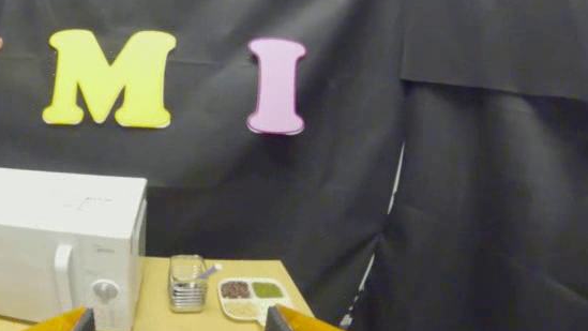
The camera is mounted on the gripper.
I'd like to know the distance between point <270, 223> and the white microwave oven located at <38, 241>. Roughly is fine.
approx 28 in
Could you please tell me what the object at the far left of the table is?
A white microwave oven.
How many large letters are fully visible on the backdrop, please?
There are two fully visible letters.
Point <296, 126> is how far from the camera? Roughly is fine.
39 in from the camera.
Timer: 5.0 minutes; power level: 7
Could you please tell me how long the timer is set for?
The timer is set for 5.0 minutes.
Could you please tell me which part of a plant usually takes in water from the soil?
The roots usually take in water from the soil.
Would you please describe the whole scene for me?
A wooden-coloured table stands in front of a black cloth backdrop decorated with large colourful letters. On the table are a white microwave oven, a clear glass container and a white divided tray holding differently coloured contents. Orange gripper tips show at the bottom edge of the picture.
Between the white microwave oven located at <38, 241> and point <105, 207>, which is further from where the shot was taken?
Point <105, 207> is farther.
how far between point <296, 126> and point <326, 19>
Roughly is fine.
My estimate is 15 in.
